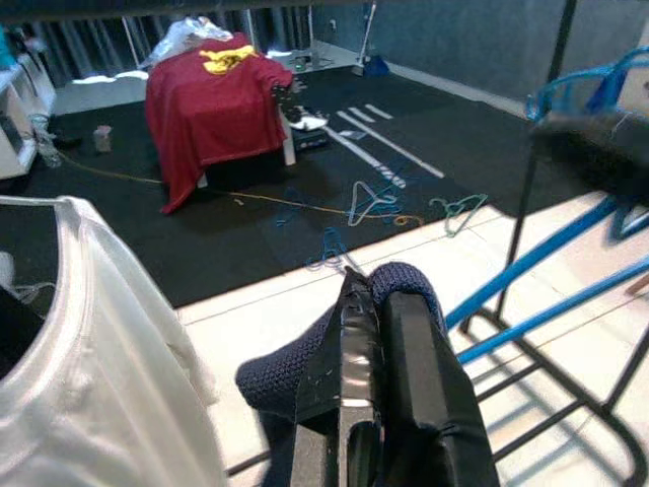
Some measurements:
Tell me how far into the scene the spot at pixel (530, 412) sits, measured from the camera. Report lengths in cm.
92.3 cm
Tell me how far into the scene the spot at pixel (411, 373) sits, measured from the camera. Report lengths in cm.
6.5 cm
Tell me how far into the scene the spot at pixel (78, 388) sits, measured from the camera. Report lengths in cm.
25.2 cm
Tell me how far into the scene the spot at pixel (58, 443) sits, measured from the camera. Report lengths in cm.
23.4 cm
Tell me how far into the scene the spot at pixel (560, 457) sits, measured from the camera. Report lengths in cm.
85.3 cm
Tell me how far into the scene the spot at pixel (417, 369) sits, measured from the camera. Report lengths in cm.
6.6 cm
